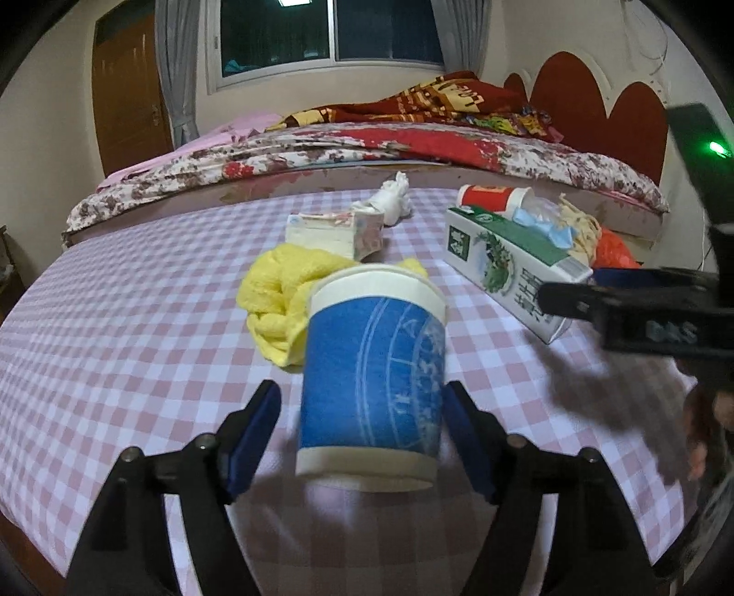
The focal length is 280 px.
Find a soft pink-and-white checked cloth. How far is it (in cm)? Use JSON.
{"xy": [128, 344], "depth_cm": 17.6}
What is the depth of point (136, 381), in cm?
14.8
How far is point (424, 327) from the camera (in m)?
0.109
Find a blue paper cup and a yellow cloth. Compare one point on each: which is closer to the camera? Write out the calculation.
Blue paper cup: at (373, 373), depth ~ 9.5 cm
Yellow cloth: at (274, 292), depth ~ 15.3 cm
Comparison: 9.5 < 15.3
Answer: blue paper cup
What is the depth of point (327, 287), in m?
0.122
